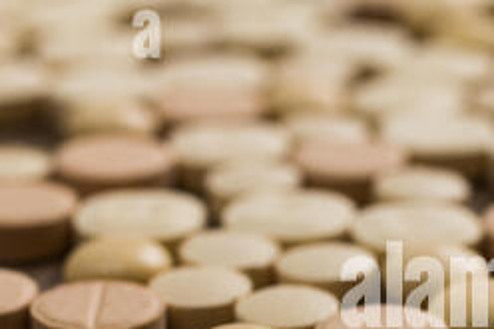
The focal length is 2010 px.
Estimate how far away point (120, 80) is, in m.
0.20
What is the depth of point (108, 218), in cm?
16.2
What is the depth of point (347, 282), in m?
0.15
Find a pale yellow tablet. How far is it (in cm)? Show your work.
Location: (291, 216)
Endpoints: (222, 214), (353, 216)
Apparent size = sqrt((353 - 222)^2 + (216 - 214)^2) = 131 px
True size ≈ 1.1 cm
Depth = focal length * true size / apparent size = 2010 * 1.1 / 131 = 16.9 cm
